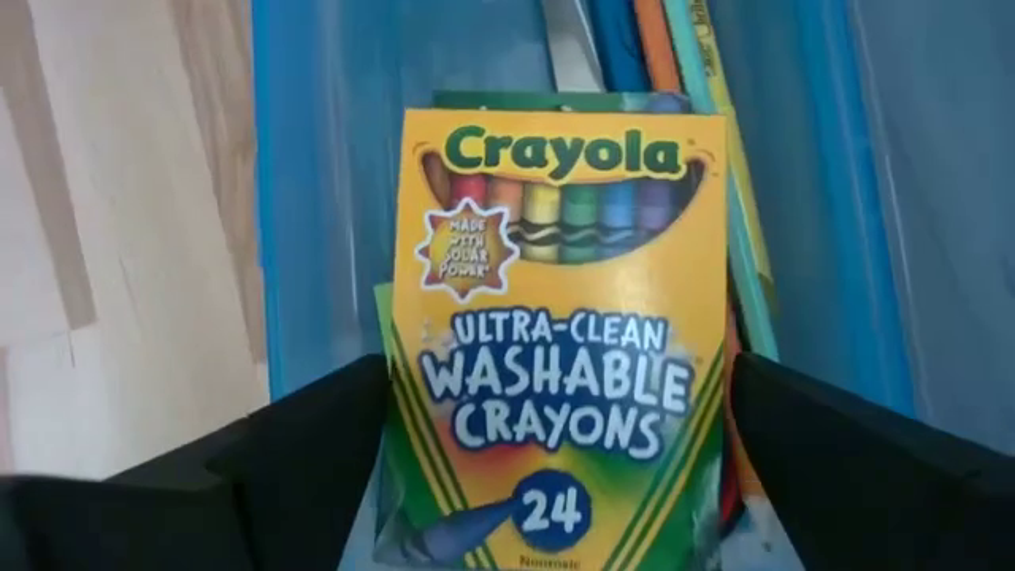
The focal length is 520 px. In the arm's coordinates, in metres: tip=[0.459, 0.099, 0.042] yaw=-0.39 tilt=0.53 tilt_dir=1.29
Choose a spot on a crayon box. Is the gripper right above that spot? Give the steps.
Crayon box: at (559, 332)
Going straight down, the gripper lands at: (563, 375)
Offset right in the image ≈ -0.001 m
Offset up in the image ≈ 0.009 m
Image right, in the arm's axes = (cos(yaw), sin(yaw)) = (cos(-0.39), sin(-0.39)) = (0.925, -0.380)
Image up, in the arm's axes = (-sin(yaw), cos(yaw)) = (0.380, 0.925)
Move = offset right × image right + offset up × image up = -0.001 × (0.925, -0.380) + 0.009 × (0.380, 0.925) = (0.002, 0.009) m
Target = tip + move = (0.459, 0.099) + (0.002, 0.009) = (0.461, 0.108) m
Distance to move = √(0.002² + 0.009²) = 0.009 m
Lined up (within 0.02 m)? 0.009 < 0.02, so yes
